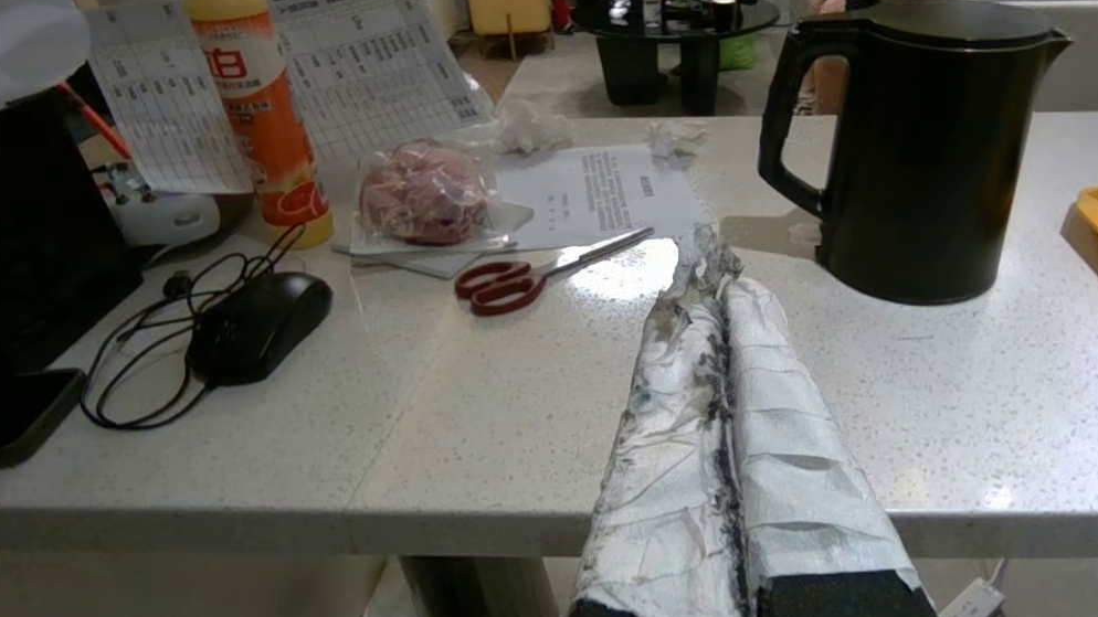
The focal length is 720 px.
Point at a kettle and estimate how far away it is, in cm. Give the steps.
Location: (918, 149)
Edge pixels: (849, 286), (938, 5)
Apparent span = sqrt((938 - 849)^2 + (286 - 5)^2) = 295 px
Real span ≈ 20.0 cm
Depth = focal length * real span / apparent span = 720 * 20.0 / 295 = 48.8 cm
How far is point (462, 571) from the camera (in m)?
1.035
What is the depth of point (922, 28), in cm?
45.1
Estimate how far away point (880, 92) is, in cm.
47.4
